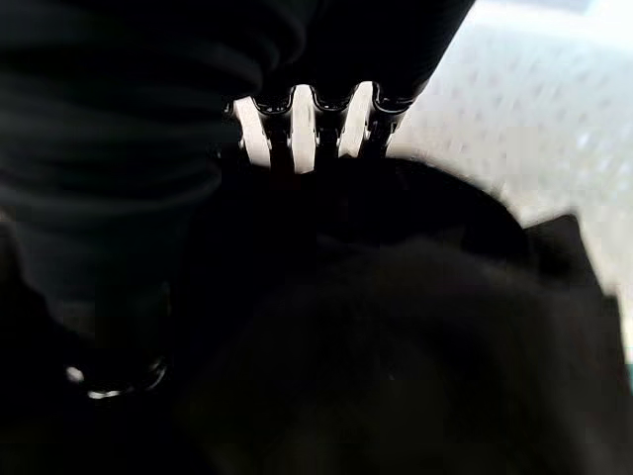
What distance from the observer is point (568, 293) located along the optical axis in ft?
0.295

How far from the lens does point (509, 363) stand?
8.4 centimetres

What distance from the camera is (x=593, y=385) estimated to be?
0.078m

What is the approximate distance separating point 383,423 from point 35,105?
0.348 ft

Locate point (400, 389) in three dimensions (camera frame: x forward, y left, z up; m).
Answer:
(0.083, -0.027, -0.036)

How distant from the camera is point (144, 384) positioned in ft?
0.223

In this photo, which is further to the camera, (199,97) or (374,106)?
(374,106)

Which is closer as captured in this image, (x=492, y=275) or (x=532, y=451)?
(x=532, y=451)

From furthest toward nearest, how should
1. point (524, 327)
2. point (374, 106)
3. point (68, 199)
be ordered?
point (374, 106) > point (524, 327) > point (68, 199)

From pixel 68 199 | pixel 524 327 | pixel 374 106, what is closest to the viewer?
pixel 68 199

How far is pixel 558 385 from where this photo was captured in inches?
3.12

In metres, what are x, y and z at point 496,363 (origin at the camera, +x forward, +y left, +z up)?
(0.084, -0.053, -0.030)

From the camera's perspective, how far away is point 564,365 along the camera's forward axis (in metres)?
0.082

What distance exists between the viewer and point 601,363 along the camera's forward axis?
8.1 cm

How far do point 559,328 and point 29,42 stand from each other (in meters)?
0.133

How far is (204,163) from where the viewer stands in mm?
74

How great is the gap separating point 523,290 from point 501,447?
0.046 metres

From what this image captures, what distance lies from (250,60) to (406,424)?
93mm

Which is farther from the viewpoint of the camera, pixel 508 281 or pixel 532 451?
pixel 508 281

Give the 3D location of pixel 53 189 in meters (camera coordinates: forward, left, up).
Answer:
(0.064, 0.050, 0.013)

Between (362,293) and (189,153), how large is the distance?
0.062 m

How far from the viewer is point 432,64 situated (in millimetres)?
89
